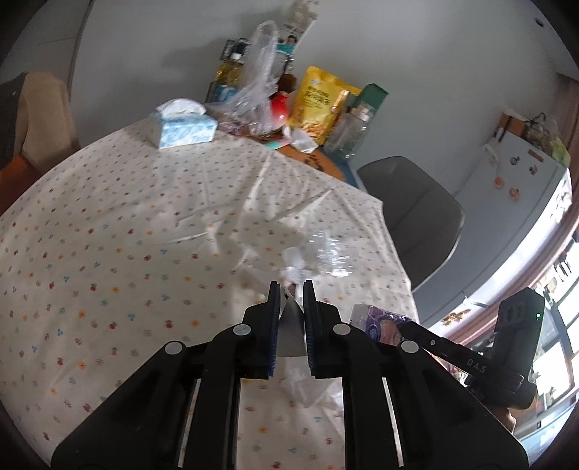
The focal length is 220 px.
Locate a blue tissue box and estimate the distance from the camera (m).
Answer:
(185, 127), 0.381 m

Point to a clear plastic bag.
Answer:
(259,83)

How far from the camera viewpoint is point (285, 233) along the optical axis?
0.340m

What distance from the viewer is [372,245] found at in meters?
0.430

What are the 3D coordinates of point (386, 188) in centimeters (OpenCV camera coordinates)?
(37.2, -16.6, 78.5)

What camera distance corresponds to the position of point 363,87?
806mm

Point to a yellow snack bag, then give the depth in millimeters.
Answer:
(320, 101), 688 millimeters

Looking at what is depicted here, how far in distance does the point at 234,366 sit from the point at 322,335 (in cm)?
3.5

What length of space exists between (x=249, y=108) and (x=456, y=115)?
1.030 metres

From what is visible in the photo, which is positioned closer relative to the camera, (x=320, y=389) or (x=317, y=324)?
(x=317, y=324)

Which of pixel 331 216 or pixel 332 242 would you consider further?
pixel 331 216

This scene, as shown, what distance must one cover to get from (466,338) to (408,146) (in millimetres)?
1281

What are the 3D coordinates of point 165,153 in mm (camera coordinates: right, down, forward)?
(-242, -154, 368)

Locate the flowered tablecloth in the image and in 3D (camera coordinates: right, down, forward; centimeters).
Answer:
[127,224], at (-20.1, -0.9, 22.3)

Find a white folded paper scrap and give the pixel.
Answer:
[291,333]

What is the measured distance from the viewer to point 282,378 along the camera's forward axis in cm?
17.9

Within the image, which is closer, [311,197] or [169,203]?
[169,203]

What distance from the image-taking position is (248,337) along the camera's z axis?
72mm

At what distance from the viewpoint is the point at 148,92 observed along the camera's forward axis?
2.703 ft

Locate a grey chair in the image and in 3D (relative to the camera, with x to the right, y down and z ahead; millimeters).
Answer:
(416, 217), at (477, -53, 735)

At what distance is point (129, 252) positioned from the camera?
202 mm

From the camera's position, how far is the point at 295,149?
2.236 ft

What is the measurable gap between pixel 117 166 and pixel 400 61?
1117 millimetres
